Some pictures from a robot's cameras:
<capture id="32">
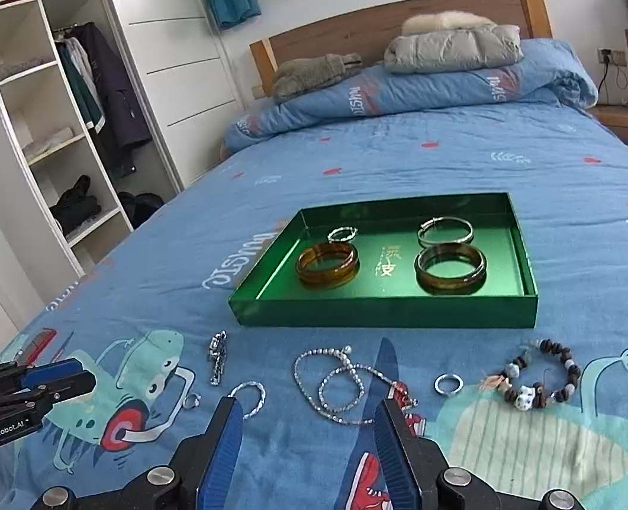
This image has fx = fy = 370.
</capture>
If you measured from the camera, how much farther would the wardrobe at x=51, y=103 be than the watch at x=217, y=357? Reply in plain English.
The wardrobe at x=51, y=103 is farther by 85.6cm.

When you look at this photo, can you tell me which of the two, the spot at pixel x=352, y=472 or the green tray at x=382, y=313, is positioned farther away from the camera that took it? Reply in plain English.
The green tray at x=382, y=313 lies farther out.

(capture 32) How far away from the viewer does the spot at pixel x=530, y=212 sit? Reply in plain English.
43.6cm or so.

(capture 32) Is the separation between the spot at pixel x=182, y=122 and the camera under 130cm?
no

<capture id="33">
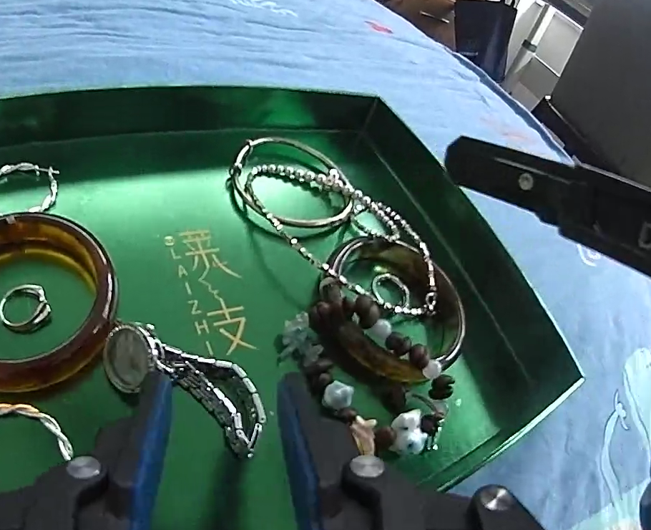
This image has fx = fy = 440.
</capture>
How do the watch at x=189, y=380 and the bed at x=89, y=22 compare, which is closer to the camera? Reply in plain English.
The watch, by the look of it.

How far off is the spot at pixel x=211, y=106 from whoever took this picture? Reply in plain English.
It's roughly 22.7cm from the lens.

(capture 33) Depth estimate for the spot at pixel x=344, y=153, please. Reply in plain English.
Maybe 27.8cm.

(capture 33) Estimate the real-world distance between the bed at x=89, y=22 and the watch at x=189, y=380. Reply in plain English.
I get 34.3cm.

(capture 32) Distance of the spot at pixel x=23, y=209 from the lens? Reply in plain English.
Looks like 107.2cm.

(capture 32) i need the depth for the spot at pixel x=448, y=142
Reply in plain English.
83.1cm from the camera.

